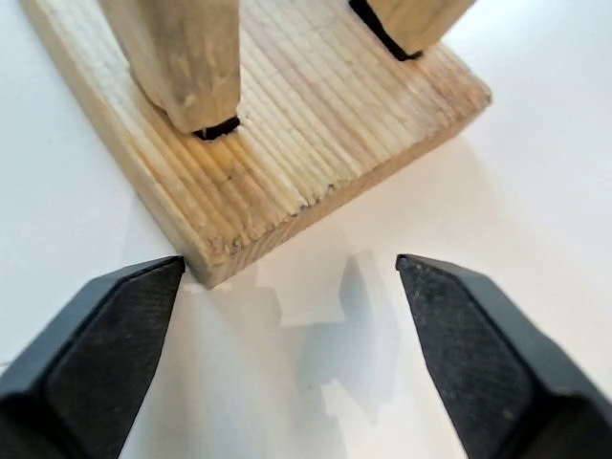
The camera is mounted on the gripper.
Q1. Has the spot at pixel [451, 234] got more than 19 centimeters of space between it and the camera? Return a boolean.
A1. False

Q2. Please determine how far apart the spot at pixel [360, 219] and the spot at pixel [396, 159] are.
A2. A string stretched from the spot at pixel [360, 219] to the spot at pixel [396, 159] would measure 2.8 centimeters.

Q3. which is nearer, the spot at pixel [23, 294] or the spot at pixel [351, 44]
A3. Between the spot at pixel [23, 294] and the spot at pixel [351, 44], the lens is nearest to the spot at pixel [23, 294].

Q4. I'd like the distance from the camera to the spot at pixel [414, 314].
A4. From the lens, the spot at pixel [414, 314] is about 9.1 centimeters away.

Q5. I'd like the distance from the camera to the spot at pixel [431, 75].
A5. The distance between the camera and the spot at pixel [431, 75] comes out to 13.0 centimeters.

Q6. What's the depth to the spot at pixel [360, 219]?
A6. The z-distance from the camera to the spot at pixel [360, 219] is 12.1 centimeters.

